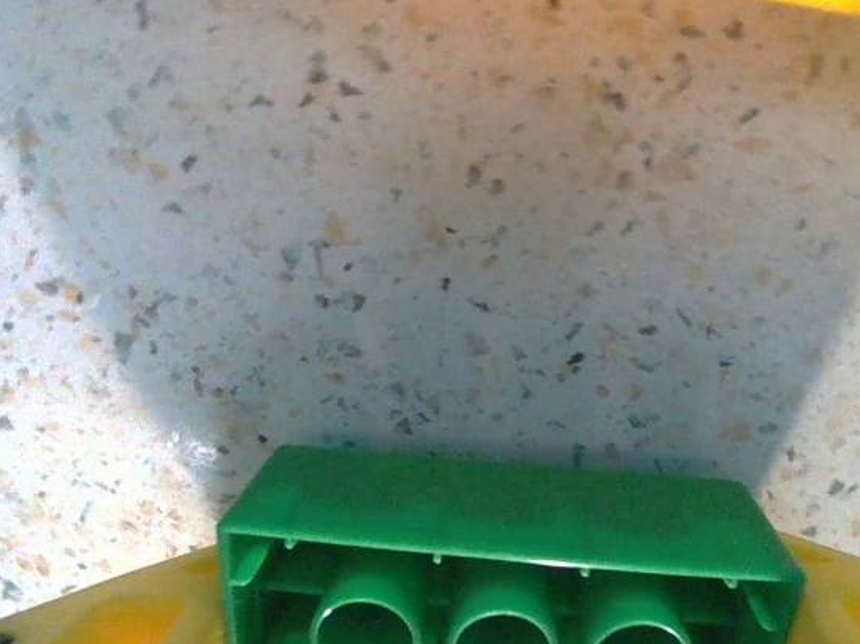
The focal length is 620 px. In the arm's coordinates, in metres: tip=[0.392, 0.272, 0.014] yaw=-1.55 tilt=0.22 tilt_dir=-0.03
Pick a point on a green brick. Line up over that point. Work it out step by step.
Green brick: at (506, 559)
Going straight down, the gripper lands at: (500, 565)
Gap right in the image ≈ 0.000 m
Gap up in the image ≈ 0.017 m
Image right, in the arm's axes = (cos(yaw), sin(yaw)) = (cos(-1.55), sin(-1.55)) = (0.021, -1.000)
Image up, in the arm's axes = (-sin(yaw), cos(yaw)) = (1.000, 0.021)
Move = gap right · image right + gap up · image up = 0.000 · (0.021, -1.000) + 0.017 · (1.000, 0.021) = (0.017, 0.000) m
Target = tip + move = (0.392, 0.272) + (0.017, 0.000) = (0.409, 0.272) m
Distance to move = √(0.017² + 0.000²) = 0.017 m
Lined up already (within 0.02 m)? 0.017 < 0.02, so yes
